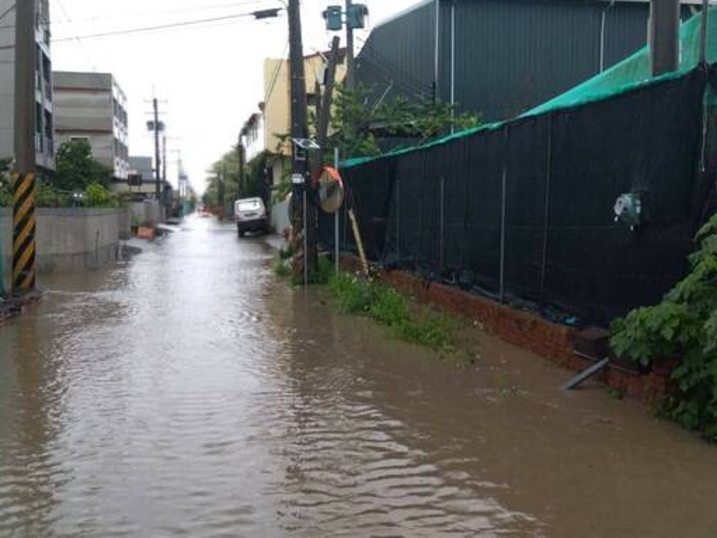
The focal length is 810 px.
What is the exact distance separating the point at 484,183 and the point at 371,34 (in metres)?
18.1

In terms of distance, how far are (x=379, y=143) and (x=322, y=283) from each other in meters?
7.87

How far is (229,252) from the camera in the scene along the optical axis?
29.9 metres

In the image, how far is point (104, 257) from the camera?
23431mm

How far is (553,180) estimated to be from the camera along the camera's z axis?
8.09 m

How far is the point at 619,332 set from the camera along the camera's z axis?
614cm

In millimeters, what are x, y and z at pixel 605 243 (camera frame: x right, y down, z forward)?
(2145, -220, 6992)

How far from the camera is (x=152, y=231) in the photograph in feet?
135

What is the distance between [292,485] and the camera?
4718mm

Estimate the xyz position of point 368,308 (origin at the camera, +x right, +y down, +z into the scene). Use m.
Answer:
(0.15, 0.59, 12.23)

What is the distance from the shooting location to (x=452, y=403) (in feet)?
21.6

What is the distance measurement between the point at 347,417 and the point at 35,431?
2.26 m

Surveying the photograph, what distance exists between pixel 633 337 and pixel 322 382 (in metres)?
3.03

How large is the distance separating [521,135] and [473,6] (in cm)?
1447

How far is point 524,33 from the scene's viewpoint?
2259cm

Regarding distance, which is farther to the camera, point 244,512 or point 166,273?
point 166,273

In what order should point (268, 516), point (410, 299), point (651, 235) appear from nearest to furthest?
1. point (268, 516)
2. point (651, 235)
3. point (410, 299)

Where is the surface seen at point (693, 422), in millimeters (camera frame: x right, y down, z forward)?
(2259, 1030, 5421)

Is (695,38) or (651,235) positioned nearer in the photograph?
(651,235)

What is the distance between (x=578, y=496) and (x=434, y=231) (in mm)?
7864

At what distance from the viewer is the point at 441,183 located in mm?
11789

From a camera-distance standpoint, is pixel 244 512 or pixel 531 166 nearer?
pixel 244 512

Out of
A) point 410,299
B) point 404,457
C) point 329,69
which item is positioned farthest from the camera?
point 329,69
